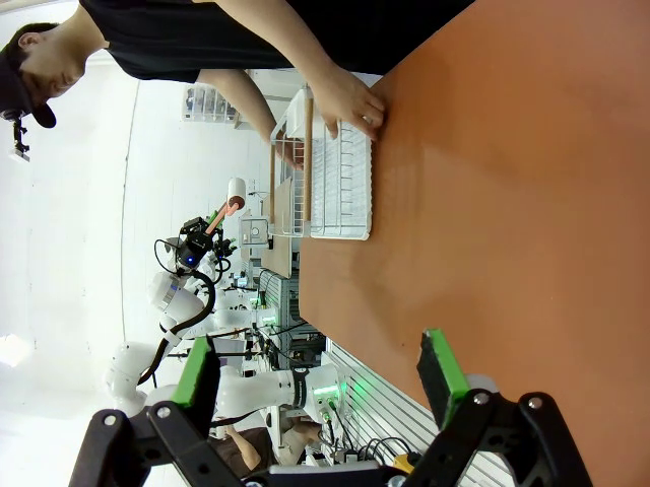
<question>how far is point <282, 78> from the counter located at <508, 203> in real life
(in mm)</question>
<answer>3016 mm.</answer>
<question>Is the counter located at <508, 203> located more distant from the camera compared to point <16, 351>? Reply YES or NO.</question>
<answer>NO.</answer>
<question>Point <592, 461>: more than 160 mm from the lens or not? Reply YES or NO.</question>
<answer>YES.</answer>
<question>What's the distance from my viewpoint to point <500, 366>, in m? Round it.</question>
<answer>0.40 m.</answer>
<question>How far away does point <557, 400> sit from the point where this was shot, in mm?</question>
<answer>306 mm.</answer>
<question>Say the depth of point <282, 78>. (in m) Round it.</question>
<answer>2.98 m.</answer>
